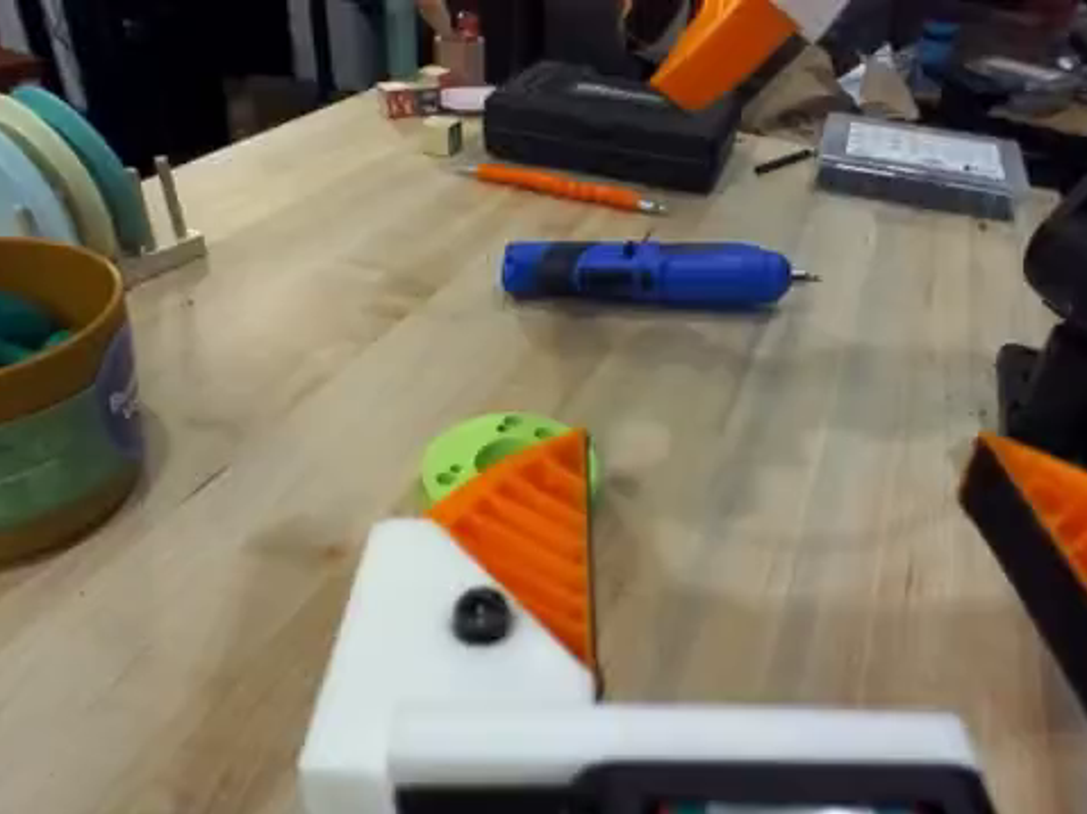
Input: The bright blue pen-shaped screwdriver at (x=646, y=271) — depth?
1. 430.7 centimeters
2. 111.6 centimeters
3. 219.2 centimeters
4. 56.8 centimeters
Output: 4. 56.8 centimeters
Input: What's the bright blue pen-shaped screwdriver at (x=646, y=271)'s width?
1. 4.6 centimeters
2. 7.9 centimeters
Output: 1. 4.6 centimeters
